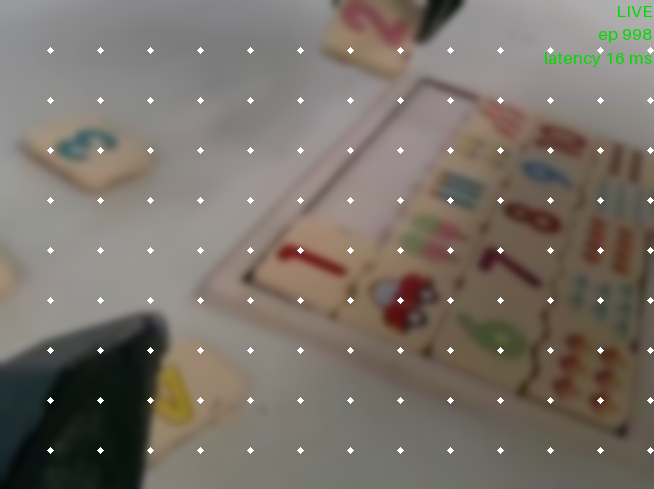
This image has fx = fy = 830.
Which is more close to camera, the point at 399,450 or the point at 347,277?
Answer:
the point at 399,450
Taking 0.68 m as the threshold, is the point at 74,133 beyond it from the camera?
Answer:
no
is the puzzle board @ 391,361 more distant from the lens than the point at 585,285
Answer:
no
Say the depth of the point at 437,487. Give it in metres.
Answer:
0.196 m
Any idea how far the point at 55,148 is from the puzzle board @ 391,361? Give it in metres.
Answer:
0.133 m
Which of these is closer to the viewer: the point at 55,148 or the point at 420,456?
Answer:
the point at 420,456
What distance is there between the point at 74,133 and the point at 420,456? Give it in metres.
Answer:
0.164 m
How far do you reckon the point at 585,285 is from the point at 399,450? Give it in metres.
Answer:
0.101 m
